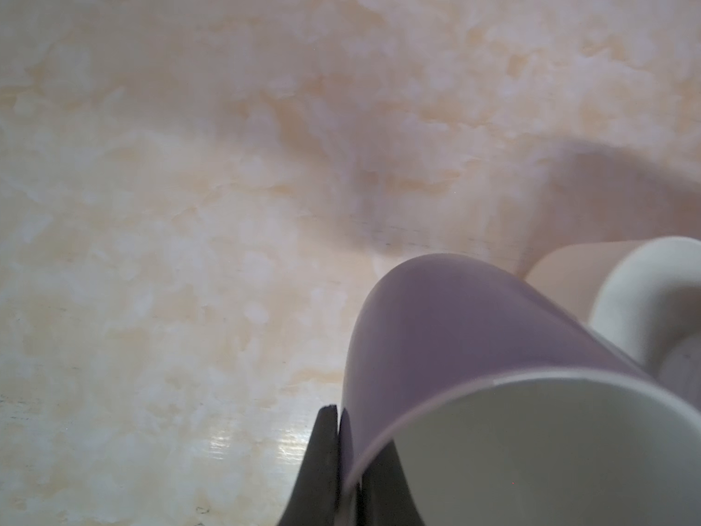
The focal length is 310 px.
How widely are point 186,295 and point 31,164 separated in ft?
0.419

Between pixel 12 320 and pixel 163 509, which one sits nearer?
pixel 12 320

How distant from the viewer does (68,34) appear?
0.196m

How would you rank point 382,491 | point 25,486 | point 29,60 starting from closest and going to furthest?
point 382,491 → point 29,60 → point 25,486

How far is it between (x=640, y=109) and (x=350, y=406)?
12.50 inches

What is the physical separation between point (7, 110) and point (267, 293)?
20.2 cm

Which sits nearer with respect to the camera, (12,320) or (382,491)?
(382,491)

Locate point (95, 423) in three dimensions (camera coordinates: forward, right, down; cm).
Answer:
(21.8, -17.8, 10.5)

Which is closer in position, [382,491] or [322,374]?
[382,491]

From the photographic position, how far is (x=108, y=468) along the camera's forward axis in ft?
0.725

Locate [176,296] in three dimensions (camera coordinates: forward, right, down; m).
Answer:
(0.217, -0.123, 0.021)

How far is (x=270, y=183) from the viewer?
0.217 meters

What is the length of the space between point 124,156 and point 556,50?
0.324 m

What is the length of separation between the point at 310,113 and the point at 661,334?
0.309 meters

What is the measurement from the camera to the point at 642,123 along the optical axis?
9.70 inches

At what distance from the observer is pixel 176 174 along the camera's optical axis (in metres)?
0.210

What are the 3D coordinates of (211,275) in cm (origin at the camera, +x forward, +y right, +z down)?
(21.8, -9.8, 0.7)

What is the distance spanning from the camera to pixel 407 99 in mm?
224

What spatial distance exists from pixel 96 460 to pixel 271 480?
123 mm

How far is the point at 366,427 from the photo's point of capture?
72 millimetres

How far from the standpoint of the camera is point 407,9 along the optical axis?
219mm

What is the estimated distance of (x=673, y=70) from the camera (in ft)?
0.810

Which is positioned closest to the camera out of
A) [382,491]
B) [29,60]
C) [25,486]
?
[382,491]
